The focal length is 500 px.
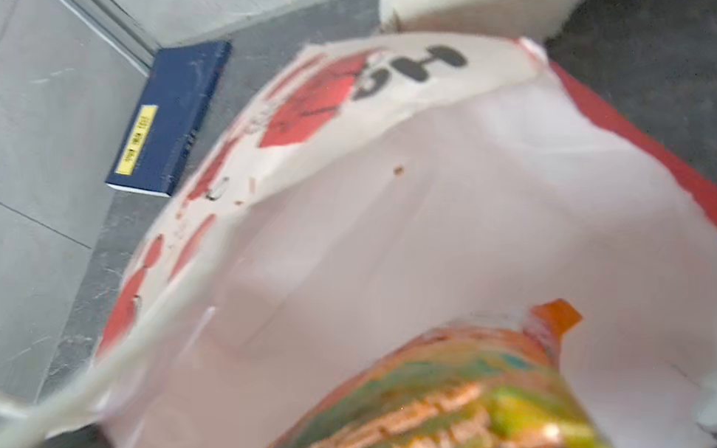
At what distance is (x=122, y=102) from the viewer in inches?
27.39

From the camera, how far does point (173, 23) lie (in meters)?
0.664

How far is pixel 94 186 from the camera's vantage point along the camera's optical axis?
2.155ft

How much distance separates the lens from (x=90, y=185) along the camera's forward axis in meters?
0.653

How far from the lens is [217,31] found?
61.9cm

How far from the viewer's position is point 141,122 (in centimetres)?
60.0

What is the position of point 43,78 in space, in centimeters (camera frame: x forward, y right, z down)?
(59.4, -41.4, -18.4)

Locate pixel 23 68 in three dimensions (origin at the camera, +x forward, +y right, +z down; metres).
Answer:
(0.570, -0.427, -0.191)

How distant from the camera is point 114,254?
0.545 m

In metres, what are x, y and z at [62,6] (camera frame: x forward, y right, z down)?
(0.615, -0.396, -0.277)

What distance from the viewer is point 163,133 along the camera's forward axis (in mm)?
569

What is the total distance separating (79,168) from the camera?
63.9cm
